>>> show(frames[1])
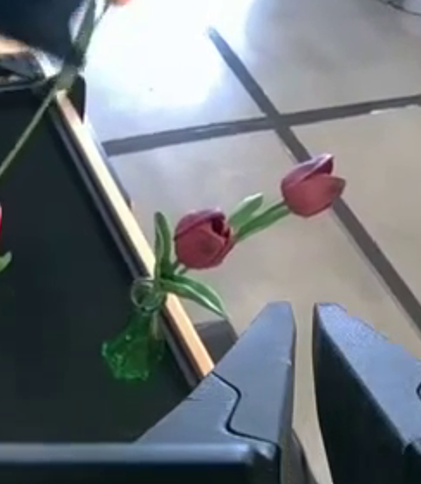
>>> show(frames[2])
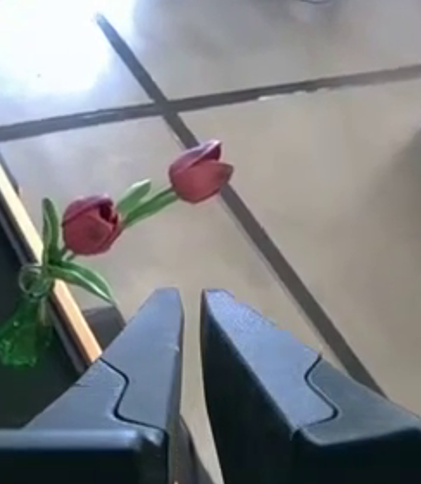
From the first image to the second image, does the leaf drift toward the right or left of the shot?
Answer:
Left.
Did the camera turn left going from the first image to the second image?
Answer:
No.
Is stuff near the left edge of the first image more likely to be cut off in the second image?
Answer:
Yes.
